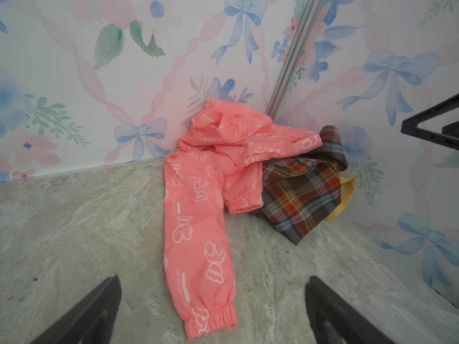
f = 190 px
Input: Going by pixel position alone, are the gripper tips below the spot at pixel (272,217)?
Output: Yes.
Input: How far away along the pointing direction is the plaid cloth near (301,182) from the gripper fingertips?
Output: 32.0 cm.
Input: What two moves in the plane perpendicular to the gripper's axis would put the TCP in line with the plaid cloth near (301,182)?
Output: Right: 20.6 cm, down: 11.9 cm.
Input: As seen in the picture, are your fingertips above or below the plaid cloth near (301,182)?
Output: Below.
